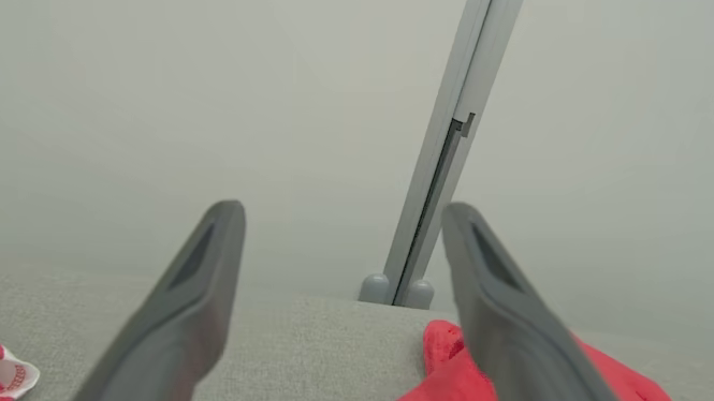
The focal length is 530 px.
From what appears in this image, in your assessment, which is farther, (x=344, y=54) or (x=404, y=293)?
(x=404, y=293)

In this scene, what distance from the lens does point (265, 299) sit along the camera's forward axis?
17.85 inches

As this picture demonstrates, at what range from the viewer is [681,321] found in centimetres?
88.4

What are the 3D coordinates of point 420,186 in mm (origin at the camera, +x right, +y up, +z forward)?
(89, 20, 737)

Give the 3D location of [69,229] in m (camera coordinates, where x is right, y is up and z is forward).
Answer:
(-0.380, -0.039, 0.693)

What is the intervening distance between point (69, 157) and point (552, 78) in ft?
2.078

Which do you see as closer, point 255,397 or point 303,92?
point 255,397

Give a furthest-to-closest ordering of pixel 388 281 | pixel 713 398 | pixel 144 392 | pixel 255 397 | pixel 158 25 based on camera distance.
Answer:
pixel 388 281, pixel 158 25, pixel 713 398, pixel 255 397, pixel 144 392

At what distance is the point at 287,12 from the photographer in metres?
0.622

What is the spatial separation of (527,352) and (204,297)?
4.7 cm

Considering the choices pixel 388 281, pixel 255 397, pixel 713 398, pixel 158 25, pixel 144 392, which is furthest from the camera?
pixel 388 281

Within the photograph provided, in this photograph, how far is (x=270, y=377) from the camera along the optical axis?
347mm

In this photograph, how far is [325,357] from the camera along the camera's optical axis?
1.261 feet

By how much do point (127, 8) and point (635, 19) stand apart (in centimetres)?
63.7

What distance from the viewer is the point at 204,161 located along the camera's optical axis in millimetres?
680

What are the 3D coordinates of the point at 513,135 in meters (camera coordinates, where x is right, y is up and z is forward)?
(0.216, 0.090, 0.722)

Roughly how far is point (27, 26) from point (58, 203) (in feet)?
0.728

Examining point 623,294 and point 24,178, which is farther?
point 623,294

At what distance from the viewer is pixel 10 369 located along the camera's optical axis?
10.98 inches

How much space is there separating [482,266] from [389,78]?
606mm

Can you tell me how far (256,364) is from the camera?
35.9 cm

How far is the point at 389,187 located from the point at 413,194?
39 mm

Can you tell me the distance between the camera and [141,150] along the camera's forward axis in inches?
26.15
